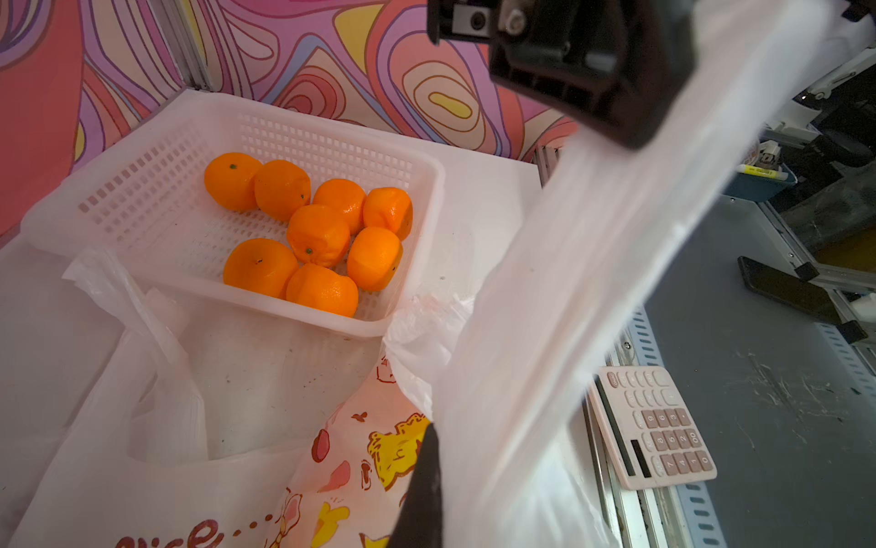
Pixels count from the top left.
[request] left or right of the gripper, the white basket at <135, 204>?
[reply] left
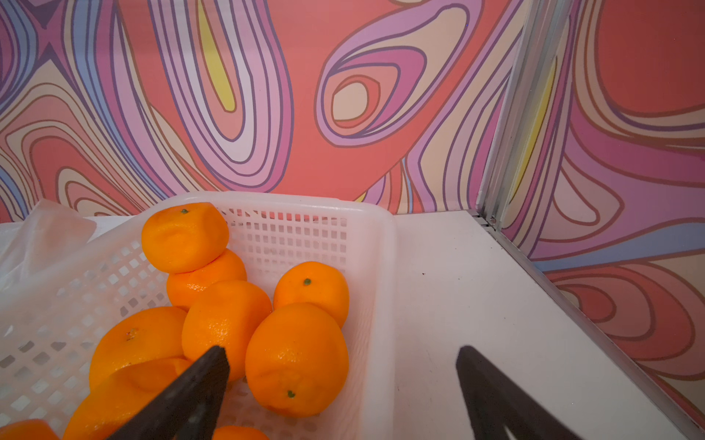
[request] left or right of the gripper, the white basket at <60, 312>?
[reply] left
